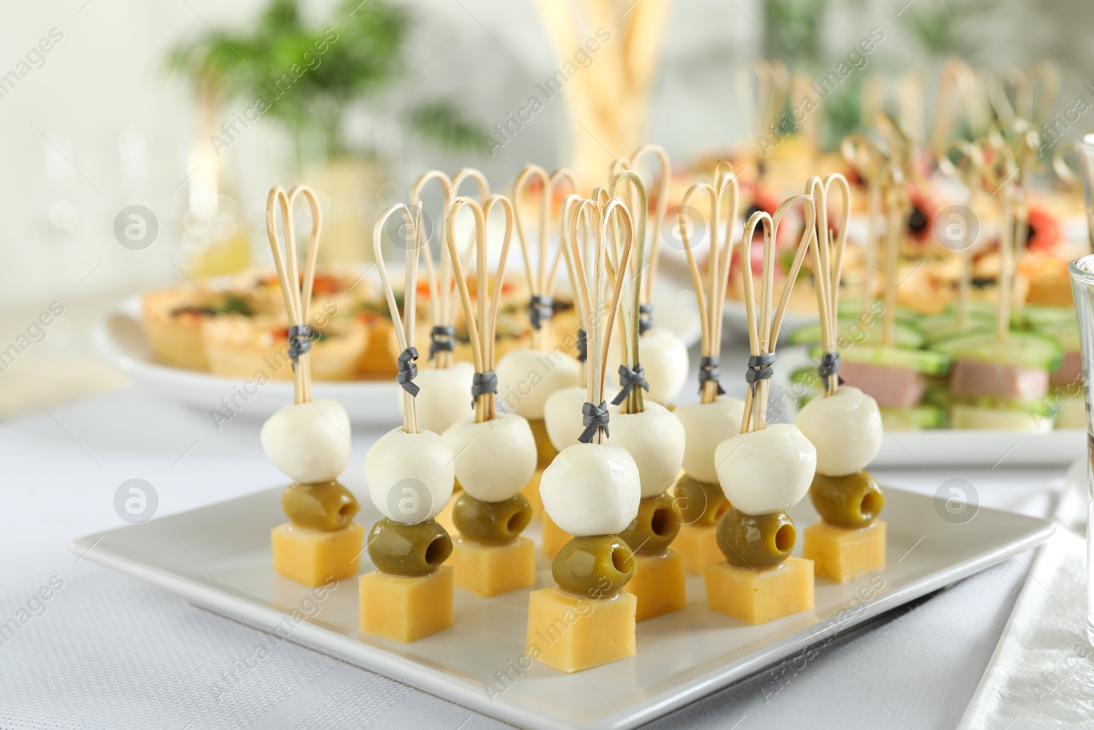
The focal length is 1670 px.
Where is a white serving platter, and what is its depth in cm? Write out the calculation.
Location: (276, 394)
Endpoints: (105, 359), (696, 341)
Apparent span = √((696 - 105)² + (359 - 341)²) = 591 px
Real span ≈ 23.7 cm
Depth = focal length · real span / apparent span = 1670 · 23.7 / 591 = 67.0 cm
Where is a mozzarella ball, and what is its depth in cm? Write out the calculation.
Location: (766, 468)
Endpoints: (719, 481), (816, 453)
Apparent span = √((816 - 719)² + (481 - 453)²) = 101 px
Real span ≈ 2.6 cm
Depth = focal length · real span / apparent span = 1670 · 2.6 / 101 = 43.0 cm
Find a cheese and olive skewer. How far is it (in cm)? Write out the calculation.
Location: (592, 492)
Endpoints: (582, 669), (605, 202)
Apparent span = √((605 - 582)² + (669 - 202)²) = 468 px
Real span ≈ 11.5 cm
Depth = focal length · real span / apparent span = 1670 · 11.5 / 468 = 41.0 cm
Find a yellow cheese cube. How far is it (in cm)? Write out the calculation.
Location: (580, 629)
Endpoints: (528, 629), (634, 629)
Apparent span = 634 - 528 = 106 px
Real span ≈ 2.6 cm
Depth = focal length · real span / apparent span = 1670 · 2.6 / 106 = 41.0 cm
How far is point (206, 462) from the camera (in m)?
0.628
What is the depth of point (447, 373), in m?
0.489
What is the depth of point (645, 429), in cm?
43.9
